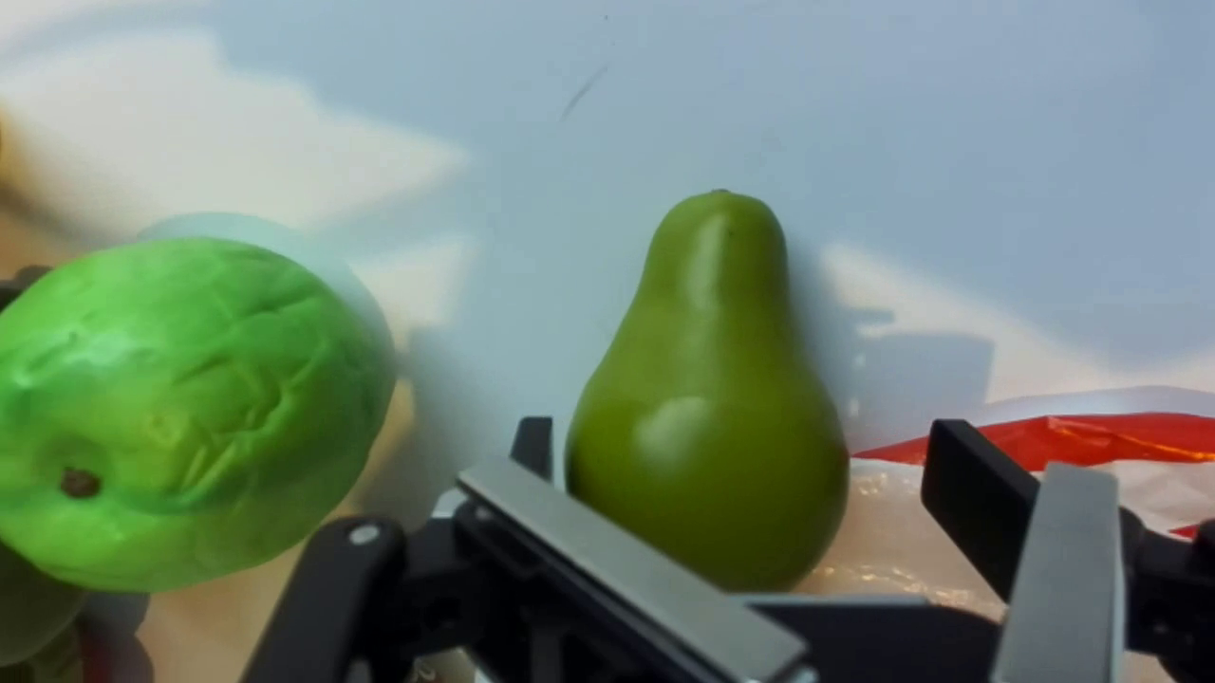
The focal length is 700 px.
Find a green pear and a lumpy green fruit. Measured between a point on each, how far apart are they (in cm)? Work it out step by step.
Green pear: at (707, 408), depth ≈ 13.7 cm
Lumpy green fruit: at (191, 398), depth ≈ 13.1 cm
Difference across the image ≈ 9.8 cm
Depth difference = 13.7 − 13.1 = 0.6 cm
Straight-line distance = √(difference across the image² + depth difference²) = √(9.8² + 0.6²) = 9.8 cm
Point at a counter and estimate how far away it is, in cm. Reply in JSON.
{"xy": [854, 113], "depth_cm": 17.2}
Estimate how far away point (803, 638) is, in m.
0.08
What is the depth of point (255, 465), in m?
0.14
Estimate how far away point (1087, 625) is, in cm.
7.9
